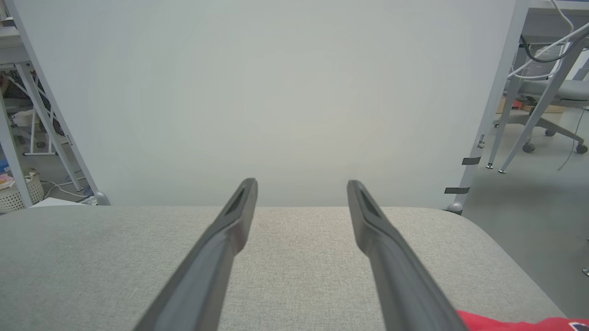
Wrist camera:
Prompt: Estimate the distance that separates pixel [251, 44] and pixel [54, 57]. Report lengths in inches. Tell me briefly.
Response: As the crow flies, pixel [251, 44] to pixel [54, 57] is 22.2 inches.

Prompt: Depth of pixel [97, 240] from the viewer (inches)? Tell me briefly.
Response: The depth of pixel [97, 240] is 15.2 inches.

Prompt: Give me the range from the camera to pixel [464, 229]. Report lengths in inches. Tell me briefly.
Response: Pixel [464, 229] is at a depth of 16.0 inches.

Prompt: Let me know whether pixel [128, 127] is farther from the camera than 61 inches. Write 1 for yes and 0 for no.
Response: 0

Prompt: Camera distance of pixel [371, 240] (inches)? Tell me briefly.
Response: Pixel [371, 240] sits 3.1 inches from the camera.

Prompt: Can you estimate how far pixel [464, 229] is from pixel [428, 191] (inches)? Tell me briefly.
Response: The real-world distance between pixel [428, 191] and pixel [464, 229] is approximately 10.3 inches.

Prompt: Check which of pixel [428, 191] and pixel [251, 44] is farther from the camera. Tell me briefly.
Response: When pixel [428, 191] and pixel [251, 44] are compared by camera distance, the farther is pixel [428, 191].

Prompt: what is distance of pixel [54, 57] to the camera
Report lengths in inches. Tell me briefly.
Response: Seen from the camera, pixel [54, 57] lies at a depth of 23.0 inches.

